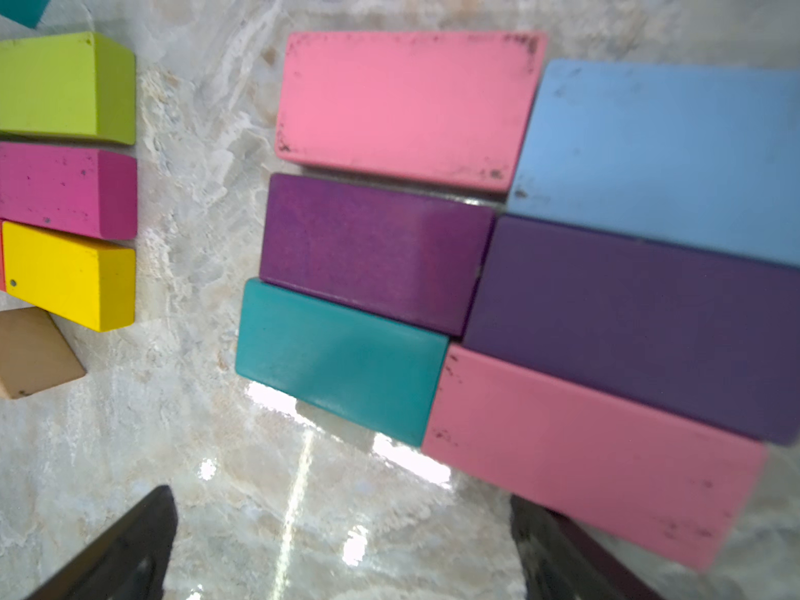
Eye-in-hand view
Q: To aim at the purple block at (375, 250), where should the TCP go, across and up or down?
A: You'd go 0.2 in to the right and 2.4 in up.
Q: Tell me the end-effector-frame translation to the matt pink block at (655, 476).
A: To get to the matt pink block at (655, 476): 2.5 in to the right, 1.0 in up and 0.5 in back.
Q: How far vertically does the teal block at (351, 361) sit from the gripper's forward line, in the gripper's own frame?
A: That's 1.3 in up, gripper frame.
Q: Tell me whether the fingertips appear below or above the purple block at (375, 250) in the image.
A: In the image, the fingertips are below the purple block at (375, 250).
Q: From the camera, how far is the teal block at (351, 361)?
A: Roughly 3.8 in from the viewpoint.
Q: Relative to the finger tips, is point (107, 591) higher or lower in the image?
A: In the image, point (107, 591) appears lower than the finger tips.
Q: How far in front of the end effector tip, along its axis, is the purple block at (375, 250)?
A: Approximately 0.9 in.
